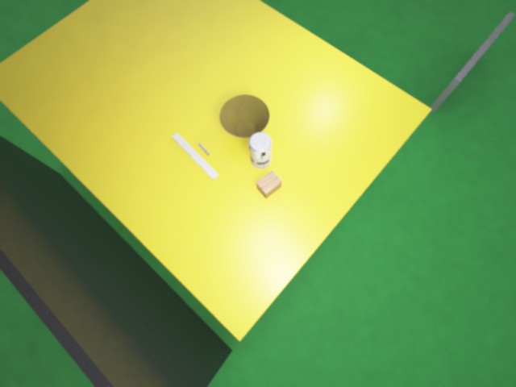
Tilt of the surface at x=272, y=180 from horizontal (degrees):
0
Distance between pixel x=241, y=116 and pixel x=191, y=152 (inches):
8.1
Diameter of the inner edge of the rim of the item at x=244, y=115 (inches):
6.0
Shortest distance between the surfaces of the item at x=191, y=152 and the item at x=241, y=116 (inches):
4.7
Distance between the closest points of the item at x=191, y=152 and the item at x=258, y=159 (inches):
4.3
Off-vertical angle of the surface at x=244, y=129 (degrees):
90
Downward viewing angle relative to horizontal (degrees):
70
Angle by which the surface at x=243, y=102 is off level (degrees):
59
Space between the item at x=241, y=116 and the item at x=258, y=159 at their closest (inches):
0.5
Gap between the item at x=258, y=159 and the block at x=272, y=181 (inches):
1.3
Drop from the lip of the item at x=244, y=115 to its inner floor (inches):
3.1
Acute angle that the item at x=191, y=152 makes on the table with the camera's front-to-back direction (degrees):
40
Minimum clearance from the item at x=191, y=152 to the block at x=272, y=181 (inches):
5.0
